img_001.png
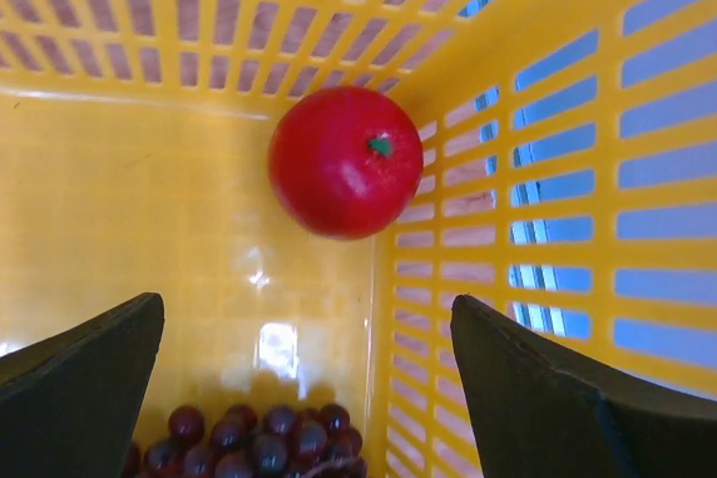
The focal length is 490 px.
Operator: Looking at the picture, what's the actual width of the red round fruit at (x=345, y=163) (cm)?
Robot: 7 centimetres
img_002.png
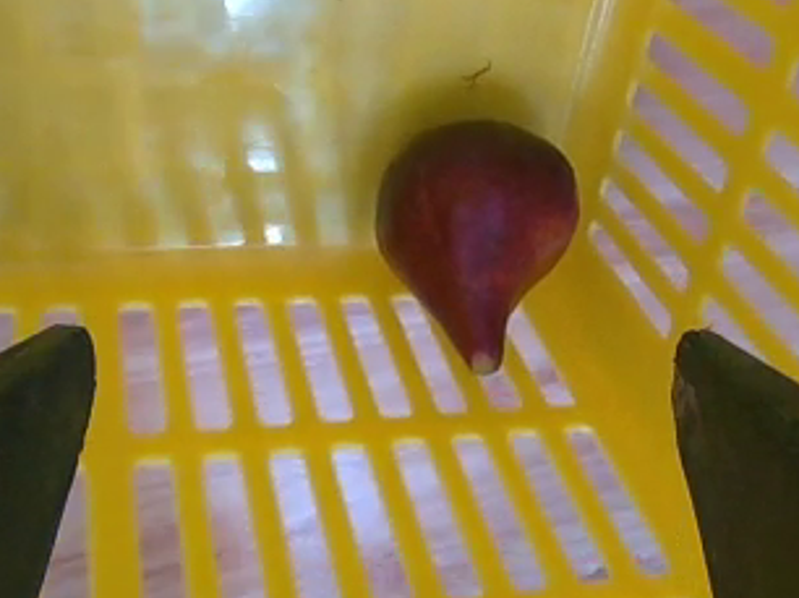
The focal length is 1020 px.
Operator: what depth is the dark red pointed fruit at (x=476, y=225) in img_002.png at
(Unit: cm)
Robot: 24 centimetres
